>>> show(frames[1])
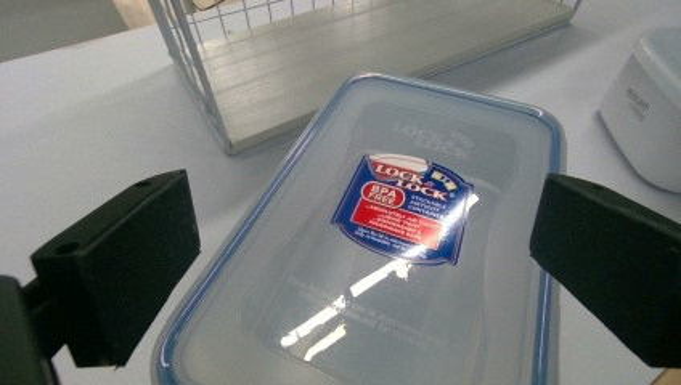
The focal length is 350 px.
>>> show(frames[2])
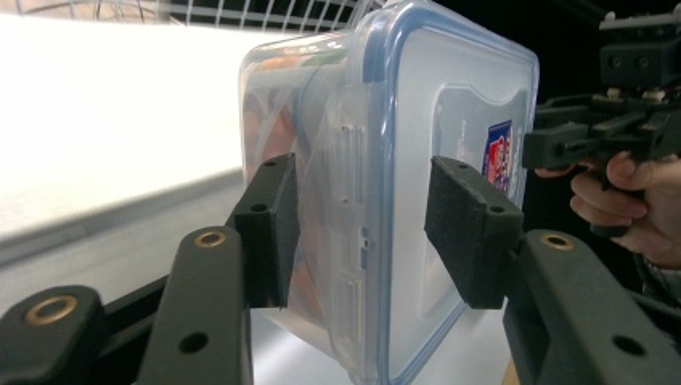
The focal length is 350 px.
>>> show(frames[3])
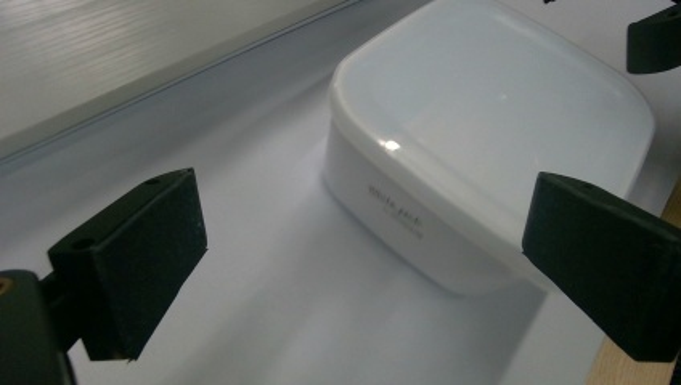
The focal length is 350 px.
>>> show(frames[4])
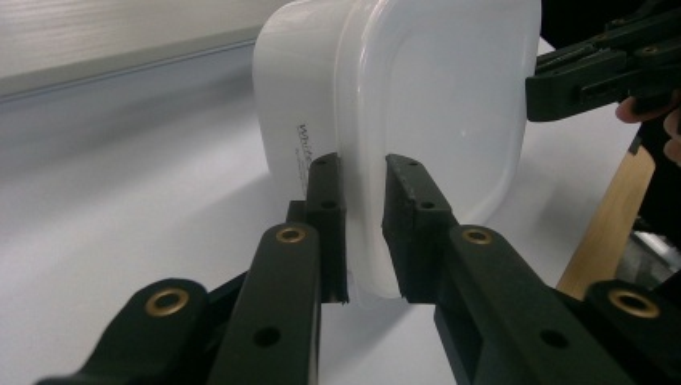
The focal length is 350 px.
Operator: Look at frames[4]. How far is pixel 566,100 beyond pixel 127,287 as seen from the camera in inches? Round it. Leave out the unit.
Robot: 1
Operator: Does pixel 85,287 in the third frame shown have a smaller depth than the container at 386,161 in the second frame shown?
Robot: yes
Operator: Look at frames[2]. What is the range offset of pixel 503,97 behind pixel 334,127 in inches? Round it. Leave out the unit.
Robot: 4
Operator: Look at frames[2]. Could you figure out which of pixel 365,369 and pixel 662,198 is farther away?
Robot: pixel 662,198
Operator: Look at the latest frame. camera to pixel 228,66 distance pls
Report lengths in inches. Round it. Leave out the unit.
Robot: 9
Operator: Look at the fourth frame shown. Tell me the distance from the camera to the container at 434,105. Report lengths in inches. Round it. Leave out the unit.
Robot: 6
